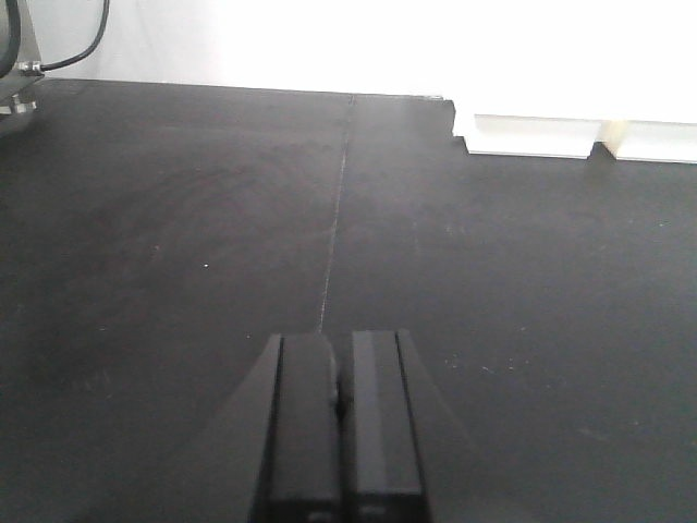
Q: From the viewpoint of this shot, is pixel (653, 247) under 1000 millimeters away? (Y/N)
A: Y
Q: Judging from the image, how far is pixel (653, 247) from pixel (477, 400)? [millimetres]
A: 244 millimeters
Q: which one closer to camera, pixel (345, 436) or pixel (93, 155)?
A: pixel (345, 436)
